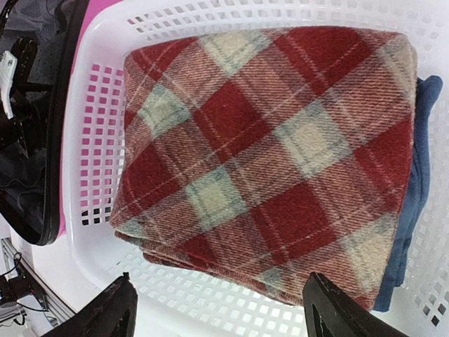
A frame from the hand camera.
Quick question: up or down in the image to get the gripper closer to the basket seen at (91, 91)?
up
Should the gripper translate right or left in the image frame to decrease separation from the basket seen at (91, 91)?
left
